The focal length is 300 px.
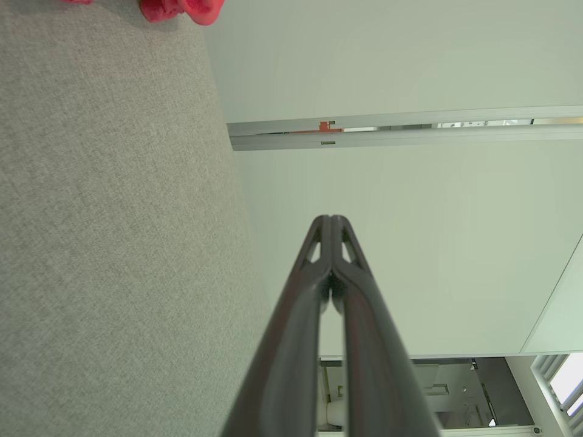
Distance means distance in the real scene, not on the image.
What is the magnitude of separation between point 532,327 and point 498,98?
0.949 m

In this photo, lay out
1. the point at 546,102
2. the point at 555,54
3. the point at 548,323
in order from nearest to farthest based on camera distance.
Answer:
1. the point at 555,54
2. the point at 546,102
3. the point at 548,323

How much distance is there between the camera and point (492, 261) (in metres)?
0.876

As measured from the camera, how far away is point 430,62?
23.04 inches

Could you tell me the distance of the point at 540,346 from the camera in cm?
112.3

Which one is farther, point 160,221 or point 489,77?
point 489,77

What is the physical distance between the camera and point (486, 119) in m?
0.635

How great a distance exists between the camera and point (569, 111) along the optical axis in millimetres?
594

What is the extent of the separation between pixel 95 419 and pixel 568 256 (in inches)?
46.75

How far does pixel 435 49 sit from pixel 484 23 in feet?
0.329

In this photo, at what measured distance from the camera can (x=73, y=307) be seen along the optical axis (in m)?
0.170

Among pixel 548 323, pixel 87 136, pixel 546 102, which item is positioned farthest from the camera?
pixel 548 323

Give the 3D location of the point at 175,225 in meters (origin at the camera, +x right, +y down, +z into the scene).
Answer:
(-0.097, 0.006, 0.259)

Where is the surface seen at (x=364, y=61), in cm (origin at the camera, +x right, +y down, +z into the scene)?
(15.4, -33.4, 60.5)

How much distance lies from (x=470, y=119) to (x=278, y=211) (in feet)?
1.768

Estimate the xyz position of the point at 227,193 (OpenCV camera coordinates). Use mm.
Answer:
(-77, -31, 372)

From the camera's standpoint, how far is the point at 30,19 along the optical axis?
0.143 metres

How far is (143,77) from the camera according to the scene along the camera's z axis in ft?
0.725

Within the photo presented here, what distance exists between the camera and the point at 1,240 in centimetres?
13.7

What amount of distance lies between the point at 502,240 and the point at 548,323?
54.0cm

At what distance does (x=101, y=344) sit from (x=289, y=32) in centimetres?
62.3

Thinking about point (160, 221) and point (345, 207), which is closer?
point (160, 221)

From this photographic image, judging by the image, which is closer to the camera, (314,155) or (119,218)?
(119,218)
